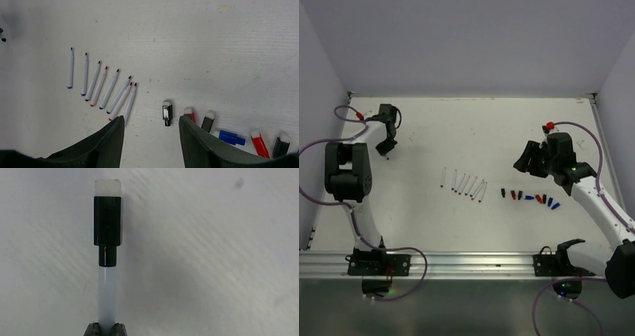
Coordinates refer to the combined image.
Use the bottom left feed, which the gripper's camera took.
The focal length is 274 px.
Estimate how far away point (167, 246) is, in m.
0.163
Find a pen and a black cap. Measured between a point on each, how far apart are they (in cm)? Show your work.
Pen: pixel (107, 292), depth ≈ 15.6 cm
Black cap: pixel (108, 219), depth ≈ 12.8 cm
Gap across the image ≈ 3.5 cm
Depth gap = 15.6 − 12.8 = 2.8 cm
Distance = √(gap across the image² + depth gap²) = √(3.5² + 2.8²) = 4.5 cm
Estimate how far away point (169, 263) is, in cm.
16.5
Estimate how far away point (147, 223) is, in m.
0.161
